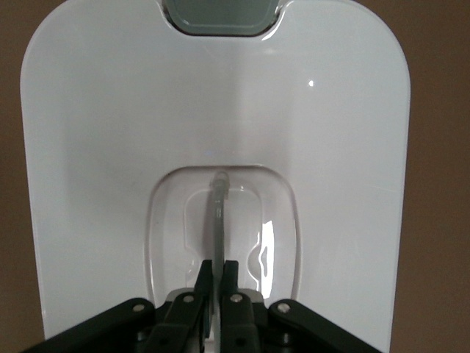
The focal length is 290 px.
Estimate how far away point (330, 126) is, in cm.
18.7
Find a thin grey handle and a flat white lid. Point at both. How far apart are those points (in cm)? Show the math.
Thin grey handle: at (219, 213), depth ~ 17.7 cm
Flat white lid: at (110, 132), depth ~ 18.3 cm
Gap in the image plane ~ 8.8 cm
Depth gap = 18.3 - 17.7 = 0.6 cm
Total distance = sqrt(gap in the image plane**2 + depth gap**2) = sqrt(8.8**2 + 0.6**2) = 8.8 cm
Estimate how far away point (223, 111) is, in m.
0.183
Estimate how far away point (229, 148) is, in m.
0.189
